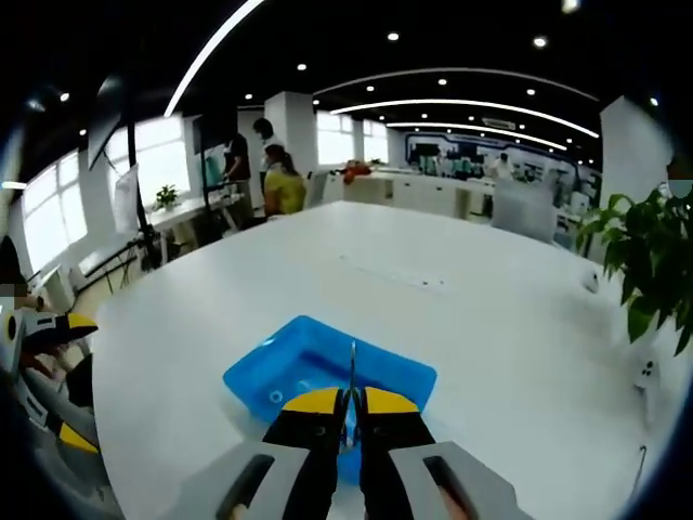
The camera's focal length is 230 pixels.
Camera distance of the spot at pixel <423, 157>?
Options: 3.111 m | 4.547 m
4.547 m
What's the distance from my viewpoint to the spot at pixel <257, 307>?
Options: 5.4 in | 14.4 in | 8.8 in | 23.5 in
14.4 in
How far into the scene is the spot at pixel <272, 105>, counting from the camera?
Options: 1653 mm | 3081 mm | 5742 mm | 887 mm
3081 mm
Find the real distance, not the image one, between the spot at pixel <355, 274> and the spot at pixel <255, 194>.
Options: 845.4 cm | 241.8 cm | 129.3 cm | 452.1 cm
452.1 cm
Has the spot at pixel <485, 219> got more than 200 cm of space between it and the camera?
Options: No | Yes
Yes
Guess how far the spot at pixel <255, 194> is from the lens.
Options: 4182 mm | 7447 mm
4182 mm
